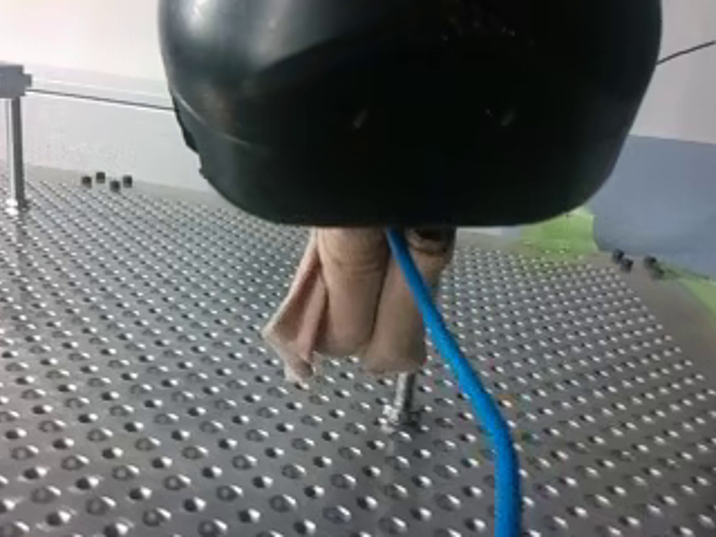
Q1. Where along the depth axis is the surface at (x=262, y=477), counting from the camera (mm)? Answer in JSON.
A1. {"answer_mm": 262}

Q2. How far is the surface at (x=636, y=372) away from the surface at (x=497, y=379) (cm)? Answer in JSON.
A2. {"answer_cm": 9.4}

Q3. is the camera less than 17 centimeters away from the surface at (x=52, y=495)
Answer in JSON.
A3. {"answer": false}

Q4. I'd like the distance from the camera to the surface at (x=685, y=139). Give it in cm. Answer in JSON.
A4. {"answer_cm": 119.0}

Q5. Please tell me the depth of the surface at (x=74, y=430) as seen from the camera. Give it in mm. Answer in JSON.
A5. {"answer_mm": 273}

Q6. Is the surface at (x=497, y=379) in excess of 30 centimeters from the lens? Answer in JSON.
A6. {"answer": true}

